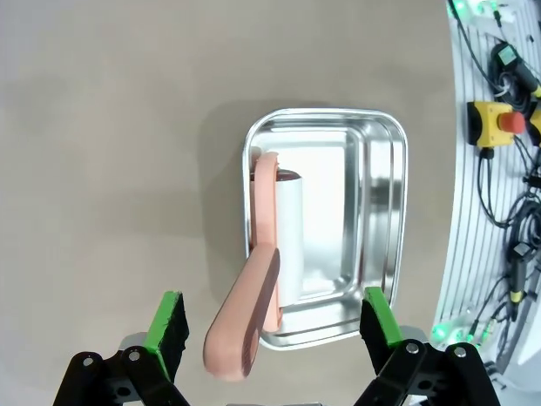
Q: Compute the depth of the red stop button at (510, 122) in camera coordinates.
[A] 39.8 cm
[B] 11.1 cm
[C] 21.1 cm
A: [A]
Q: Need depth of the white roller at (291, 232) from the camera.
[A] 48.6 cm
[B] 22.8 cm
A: [B]
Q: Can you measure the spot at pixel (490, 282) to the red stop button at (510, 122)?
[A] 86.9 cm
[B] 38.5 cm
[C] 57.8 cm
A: [B]
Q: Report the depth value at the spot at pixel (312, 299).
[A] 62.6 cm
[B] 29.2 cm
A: [B]
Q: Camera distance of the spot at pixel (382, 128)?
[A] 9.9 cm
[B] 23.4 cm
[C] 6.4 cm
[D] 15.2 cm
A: [B]
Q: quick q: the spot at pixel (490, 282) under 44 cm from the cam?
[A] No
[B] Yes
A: [A]
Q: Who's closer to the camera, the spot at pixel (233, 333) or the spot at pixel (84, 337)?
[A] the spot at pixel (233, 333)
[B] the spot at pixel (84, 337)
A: [A]
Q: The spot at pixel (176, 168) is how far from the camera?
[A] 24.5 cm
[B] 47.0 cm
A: [A]
